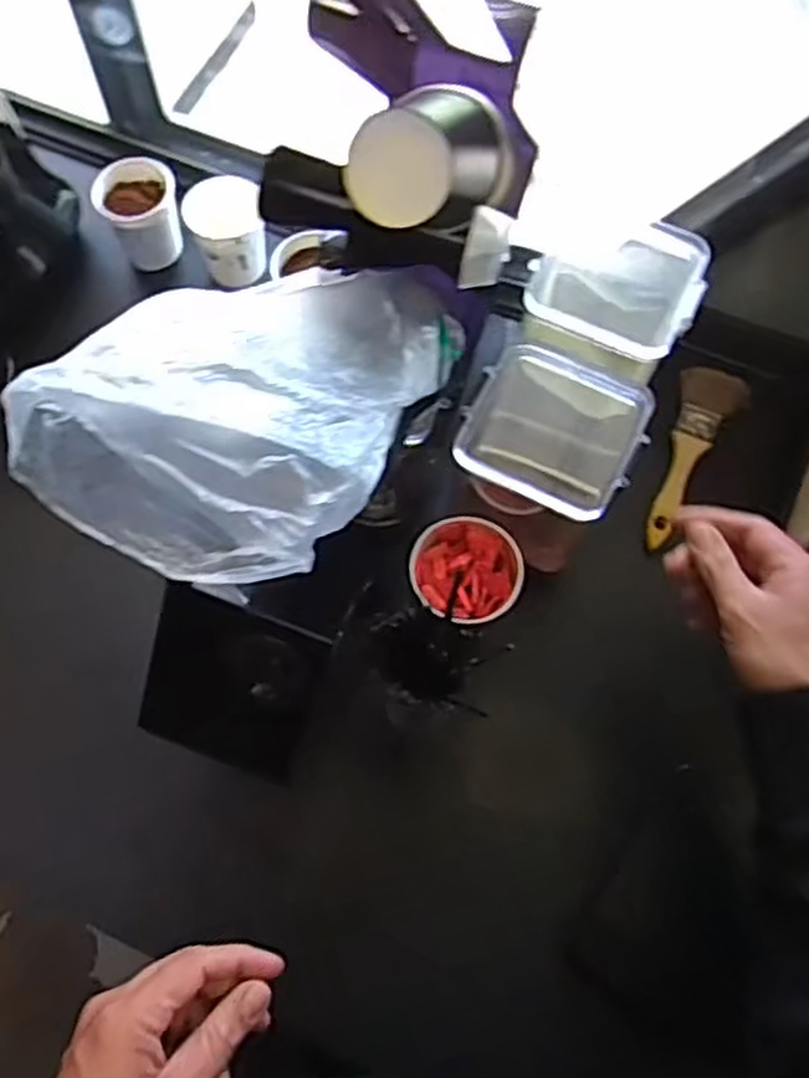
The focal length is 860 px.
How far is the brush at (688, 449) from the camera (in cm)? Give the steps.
Opposite edges: (702, 367), (658, 554)
True size across the line of sight: about 16.2 cm
Size in the image = sqrt((702 - 658)^2 + (554 - 367)^2) = 192 px
Distance = focal length * true size / size in the image = 860 * 16.2 / 192 = 72.6 cm
